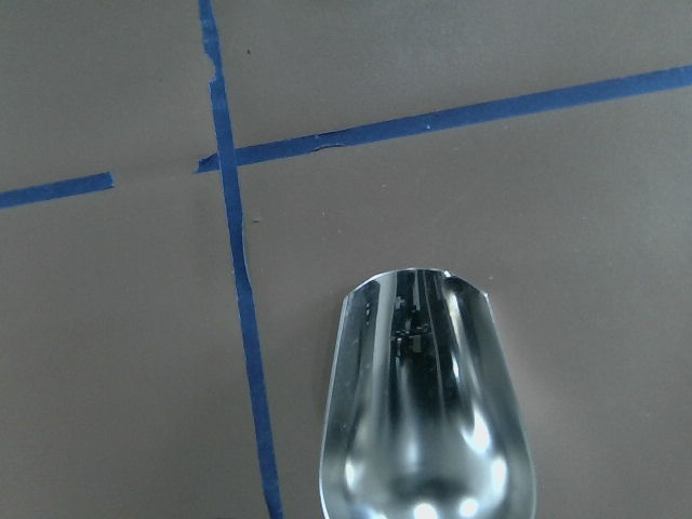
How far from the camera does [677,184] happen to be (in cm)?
25.1

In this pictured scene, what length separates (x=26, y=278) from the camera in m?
0.305

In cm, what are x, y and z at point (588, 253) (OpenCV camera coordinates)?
(12.4, -0.2, 25.8)

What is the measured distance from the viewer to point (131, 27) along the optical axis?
29.3 cm

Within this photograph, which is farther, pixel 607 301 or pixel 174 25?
pixel 174 25

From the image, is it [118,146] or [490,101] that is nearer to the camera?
[490,101]

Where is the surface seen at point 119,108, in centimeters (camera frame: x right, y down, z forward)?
(-13.4, -8.8, 29.5)

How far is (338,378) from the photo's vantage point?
27.0cm

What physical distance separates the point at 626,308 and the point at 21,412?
0.355 meters

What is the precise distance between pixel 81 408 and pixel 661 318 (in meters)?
0.328

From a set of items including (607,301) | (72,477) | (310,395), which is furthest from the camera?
(72,477)

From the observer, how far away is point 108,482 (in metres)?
0.299

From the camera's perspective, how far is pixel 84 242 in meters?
0.299

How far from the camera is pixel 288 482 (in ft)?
0.927

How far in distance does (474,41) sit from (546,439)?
21.3 cm

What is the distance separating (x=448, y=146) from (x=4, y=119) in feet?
0.881

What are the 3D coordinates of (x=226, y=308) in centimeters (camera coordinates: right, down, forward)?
(-6.9, 2.9, 28.7)

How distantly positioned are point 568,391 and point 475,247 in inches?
3.51

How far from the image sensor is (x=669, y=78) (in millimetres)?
250

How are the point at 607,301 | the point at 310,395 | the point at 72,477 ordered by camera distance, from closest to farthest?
the point at 607,301 < the point at 310,395 < the point at 72,477

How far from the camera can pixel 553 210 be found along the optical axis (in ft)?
0.852

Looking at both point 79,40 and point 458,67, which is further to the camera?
point 79,40

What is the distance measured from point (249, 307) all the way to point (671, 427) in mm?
230
